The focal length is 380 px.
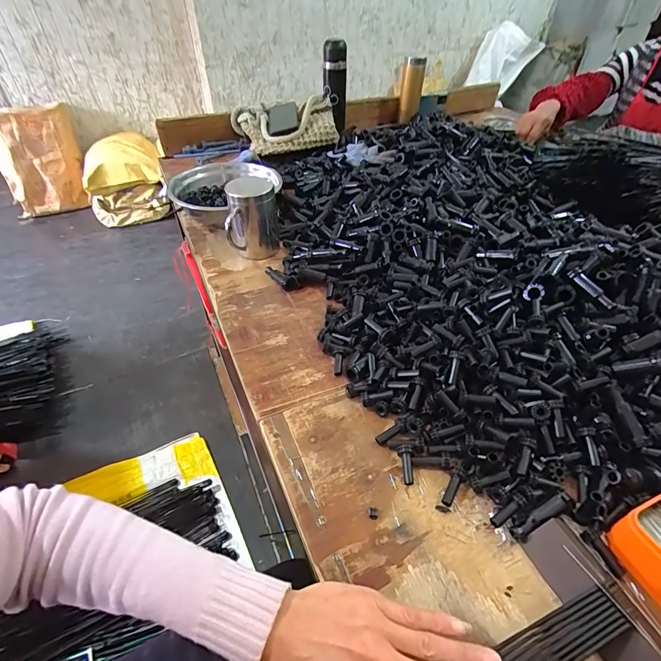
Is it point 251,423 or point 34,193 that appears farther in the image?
point 34,193

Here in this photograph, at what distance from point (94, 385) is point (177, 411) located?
1.114 ft

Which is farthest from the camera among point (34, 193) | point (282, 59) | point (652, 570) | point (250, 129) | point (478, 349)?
point (282, 59)

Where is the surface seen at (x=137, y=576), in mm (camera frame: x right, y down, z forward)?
(-155, 197, 308)

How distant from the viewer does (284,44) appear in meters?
2.26

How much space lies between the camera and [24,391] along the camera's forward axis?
121.9cm

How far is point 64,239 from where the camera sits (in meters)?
1.99

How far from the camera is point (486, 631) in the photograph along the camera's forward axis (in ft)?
1.01

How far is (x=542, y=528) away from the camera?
345 mm

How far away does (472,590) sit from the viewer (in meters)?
0.33

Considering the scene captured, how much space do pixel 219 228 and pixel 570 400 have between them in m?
0.64

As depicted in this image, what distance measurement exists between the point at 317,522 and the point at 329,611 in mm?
79

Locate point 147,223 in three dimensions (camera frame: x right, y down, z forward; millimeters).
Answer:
(-1006, -586, 2111)

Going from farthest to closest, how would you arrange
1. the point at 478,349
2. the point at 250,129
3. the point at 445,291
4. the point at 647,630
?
the point at 250,129 > the point at 445,291 > the point at 478,349 > the point at 647,630

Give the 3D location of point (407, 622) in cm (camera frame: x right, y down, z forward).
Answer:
(5.8, 21.8, 28.7)

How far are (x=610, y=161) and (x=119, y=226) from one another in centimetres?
220.7

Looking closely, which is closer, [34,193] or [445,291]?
[445,291]

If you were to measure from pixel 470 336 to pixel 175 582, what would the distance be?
37.5cm

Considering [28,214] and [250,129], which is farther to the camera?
[28,214]

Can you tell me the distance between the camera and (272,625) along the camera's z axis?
0.29 meters

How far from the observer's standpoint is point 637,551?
0.33 meters

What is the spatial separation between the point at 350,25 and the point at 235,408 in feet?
7.57

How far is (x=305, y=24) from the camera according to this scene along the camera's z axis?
2.27 m
